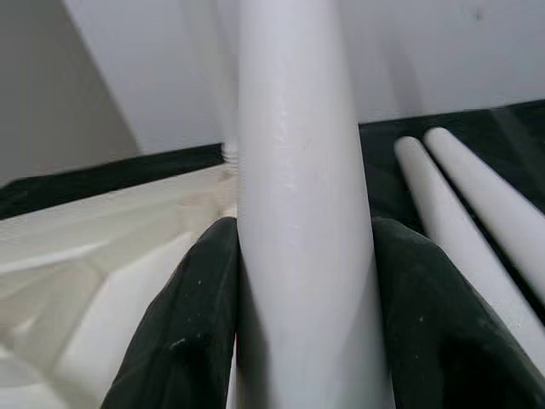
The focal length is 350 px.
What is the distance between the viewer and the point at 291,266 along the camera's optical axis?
72 mm

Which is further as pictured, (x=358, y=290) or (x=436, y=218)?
(x=436, y=218)

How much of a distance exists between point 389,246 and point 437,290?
1.5 cm

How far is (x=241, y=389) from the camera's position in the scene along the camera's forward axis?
7.0cm

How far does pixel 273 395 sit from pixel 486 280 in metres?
0.148

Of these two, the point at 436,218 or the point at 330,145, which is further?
the point at 436,218

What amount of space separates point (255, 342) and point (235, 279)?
0.014 meters

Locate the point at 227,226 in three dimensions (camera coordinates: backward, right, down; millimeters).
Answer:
(-82, -11, 6)

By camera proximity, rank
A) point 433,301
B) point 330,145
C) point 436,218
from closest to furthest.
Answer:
1. point 433,301
2. point 330,145
3. point 436,218

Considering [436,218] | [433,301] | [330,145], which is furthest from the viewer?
[436,218]

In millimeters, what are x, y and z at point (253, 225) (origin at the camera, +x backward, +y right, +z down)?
(-79, -4, 6)

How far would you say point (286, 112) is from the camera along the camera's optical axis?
0.086 meters

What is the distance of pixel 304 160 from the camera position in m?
0.080

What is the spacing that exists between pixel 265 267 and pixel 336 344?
2.1 cm

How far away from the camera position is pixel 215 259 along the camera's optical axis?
0.068 m

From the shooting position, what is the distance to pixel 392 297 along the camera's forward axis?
0.228ft

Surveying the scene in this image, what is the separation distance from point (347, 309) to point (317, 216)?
0.020 meters

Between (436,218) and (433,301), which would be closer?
(433,301)

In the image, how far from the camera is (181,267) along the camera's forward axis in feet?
0.222

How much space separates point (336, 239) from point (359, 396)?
3.0 cm

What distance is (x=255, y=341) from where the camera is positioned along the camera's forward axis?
0.234 ft

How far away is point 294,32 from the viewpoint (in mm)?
92

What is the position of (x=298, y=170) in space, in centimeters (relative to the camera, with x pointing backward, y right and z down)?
(-7.9, 0.6, -0.7)
